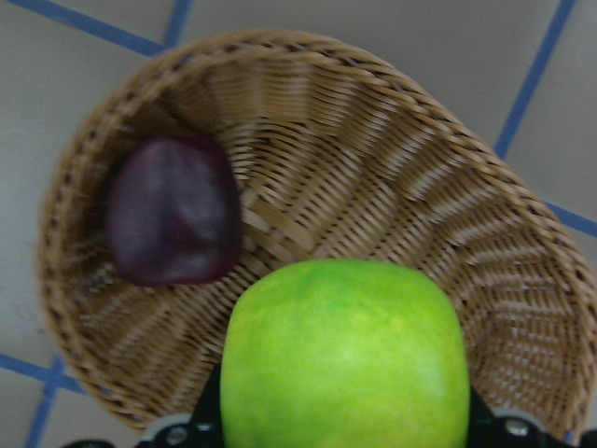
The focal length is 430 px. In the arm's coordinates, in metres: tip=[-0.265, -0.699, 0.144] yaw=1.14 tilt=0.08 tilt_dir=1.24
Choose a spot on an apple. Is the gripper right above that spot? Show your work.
Apple: at (345, 357)
Where the gripper would land: (332, 380)
Error right in the image: about -0.001 m
Error up in the image: about 0.023 m
Image right, in the arm's axes = (cos(yaw), sin(yaw)) = (cos(1.14), sin(1.14)) = (0.418, 0.909)
Image up, in the arm's axes = (-sin(yaw), cos(yaw)) = (-0.909, 0.418)
Move = error right * image right + error up * image up = -0.001 * (0.418, 0.909) + 0.023 * (-0.909, 0.418) = (-0.021, 0.009) m
Target = tip + move = (-0.265, -0.699) + (-0.021, 0.009) = (-0.286, -0.690) m
Length of the move = sqrt((-0.021)^2 + 0.009^2) = 0.023 m
Lined up (within 0.02 m)? 0.023 >= 0.02, so no
